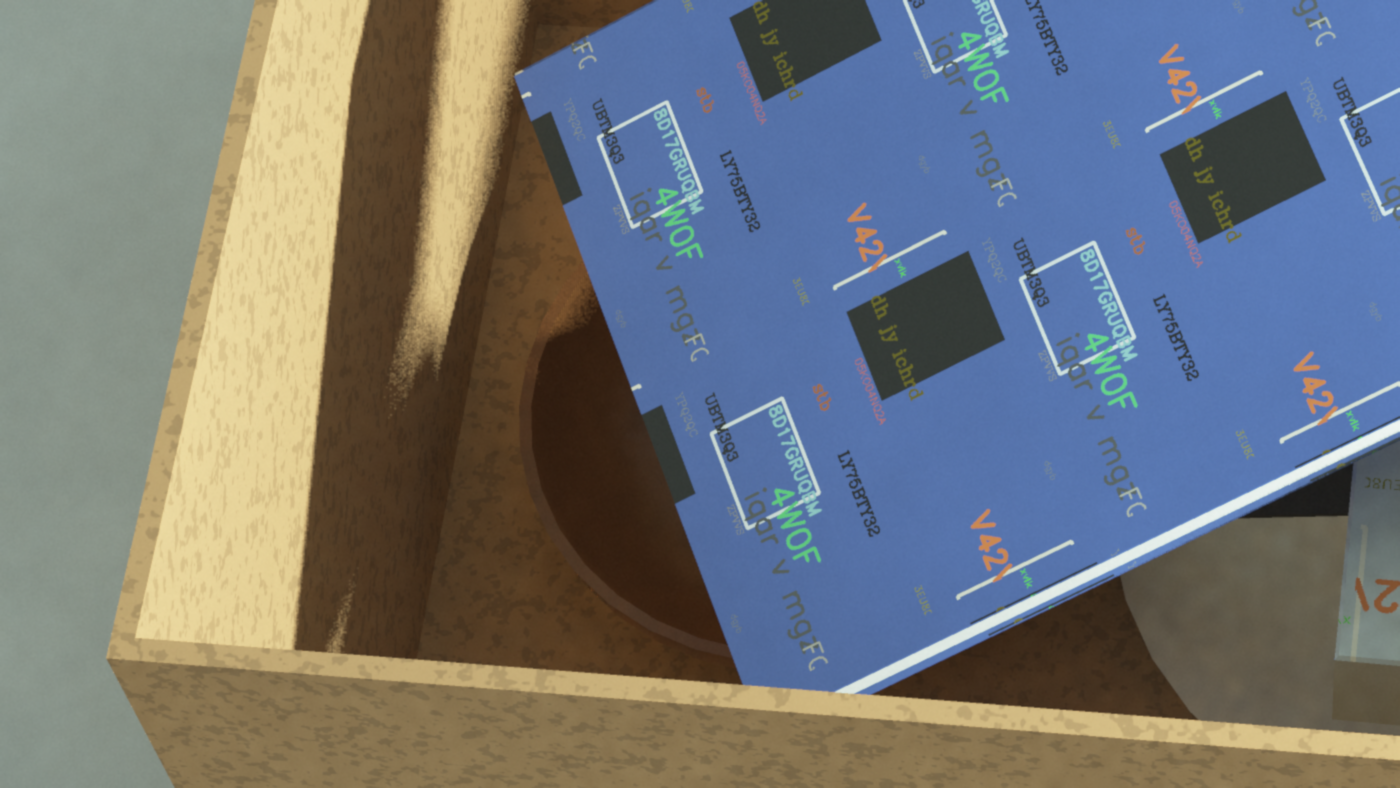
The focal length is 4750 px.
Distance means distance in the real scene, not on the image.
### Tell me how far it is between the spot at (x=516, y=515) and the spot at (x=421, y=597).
34 mm

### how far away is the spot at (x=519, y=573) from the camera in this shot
1185 mm

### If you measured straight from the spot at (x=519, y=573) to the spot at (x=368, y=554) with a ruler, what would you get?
71 mm

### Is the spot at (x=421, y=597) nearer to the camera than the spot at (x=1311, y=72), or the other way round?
The spot at (x=1311, y=72)

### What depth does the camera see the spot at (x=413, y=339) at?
1152 mm

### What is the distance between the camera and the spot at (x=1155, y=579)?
1150 mm

